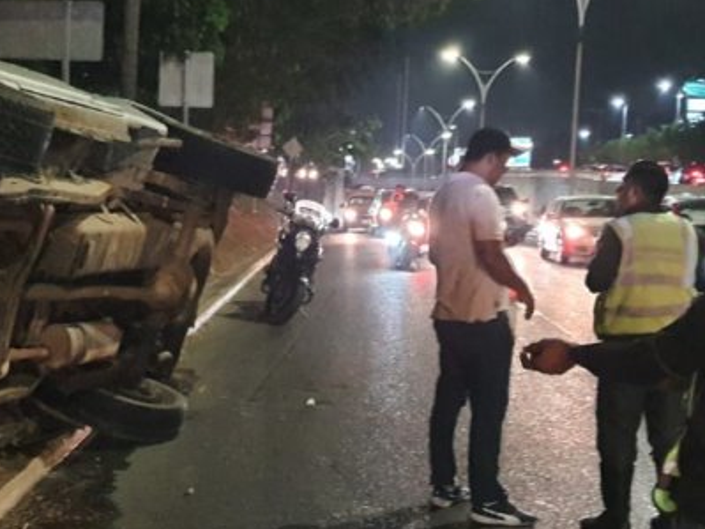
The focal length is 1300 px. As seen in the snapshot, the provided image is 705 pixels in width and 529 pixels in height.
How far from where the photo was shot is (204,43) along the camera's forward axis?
65.0 ft

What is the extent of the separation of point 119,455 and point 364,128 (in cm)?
4650

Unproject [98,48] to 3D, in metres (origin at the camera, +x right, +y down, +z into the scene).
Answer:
(-2.58, -2.20, 13.04)

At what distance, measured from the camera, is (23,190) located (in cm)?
457

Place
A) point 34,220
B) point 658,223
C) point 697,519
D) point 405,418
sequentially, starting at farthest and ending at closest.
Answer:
point 405,418 > point 658,223 > point 34,220 > point 697,519

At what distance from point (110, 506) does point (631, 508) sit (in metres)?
2.60

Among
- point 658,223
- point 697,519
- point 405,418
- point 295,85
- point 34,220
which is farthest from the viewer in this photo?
point 295,85

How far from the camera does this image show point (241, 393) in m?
9.92

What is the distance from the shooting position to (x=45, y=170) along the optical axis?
4807 mm

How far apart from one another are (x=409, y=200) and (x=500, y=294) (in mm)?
25299

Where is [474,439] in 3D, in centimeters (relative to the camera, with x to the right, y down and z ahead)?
(57, 83, 621)

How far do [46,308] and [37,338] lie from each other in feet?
0.52

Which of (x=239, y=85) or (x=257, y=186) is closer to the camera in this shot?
(x=257, y=186)

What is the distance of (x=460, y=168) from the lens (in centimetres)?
654

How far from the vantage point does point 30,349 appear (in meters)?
5.41

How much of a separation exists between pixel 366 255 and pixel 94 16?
55.9ft

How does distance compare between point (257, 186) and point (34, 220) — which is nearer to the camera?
point (34, 220)

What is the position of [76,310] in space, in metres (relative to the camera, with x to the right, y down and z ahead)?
(-1.29, 0.21, 5.98)

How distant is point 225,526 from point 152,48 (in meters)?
14.3

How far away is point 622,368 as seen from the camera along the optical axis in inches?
132

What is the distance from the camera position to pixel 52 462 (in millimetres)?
7075

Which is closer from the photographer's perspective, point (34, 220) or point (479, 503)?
point (34, 220)

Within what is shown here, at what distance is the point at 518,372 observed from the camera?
11.5 metres
